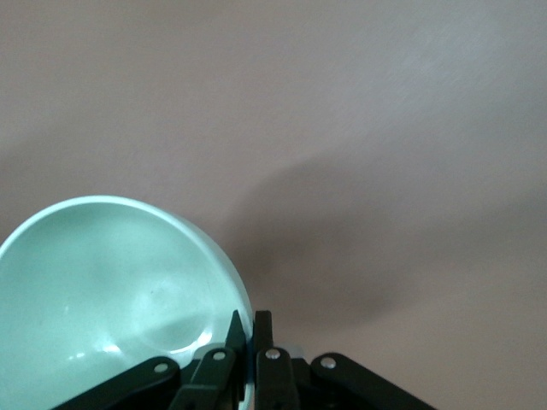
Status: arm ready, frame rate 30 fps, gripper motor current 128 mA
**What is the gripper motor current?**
128 mA

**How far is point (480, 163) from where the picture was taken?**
The depth is 23.3 centimetres.

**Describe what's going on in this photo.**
A black gripper at the bottom edge has its two fingers at the rim of a pale green bowl, which is partly cut off at the lower left. The background is a plain, greyish-beige surface with a soft shadow to the right of the bowl. Nothing else is in view.

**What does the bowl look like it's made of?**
It seems to be made of a smooth, shiny material such as glazed ceramic or plastic.

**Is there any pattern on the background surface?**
No, it's plain apart from shadows

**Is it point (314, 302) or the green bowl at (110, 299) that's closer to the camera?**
Looks like the green bowl at (110, 299).

